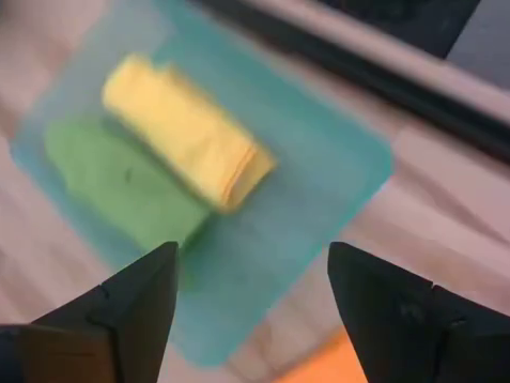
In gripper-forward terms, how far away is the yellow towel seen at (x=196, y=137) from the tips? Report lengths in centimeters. approx. 16.9 centimeters
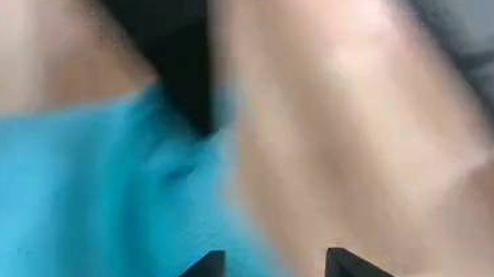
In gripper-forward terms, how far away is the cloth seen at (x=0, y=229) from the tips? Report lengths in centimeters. approx. 2.9 centimeters
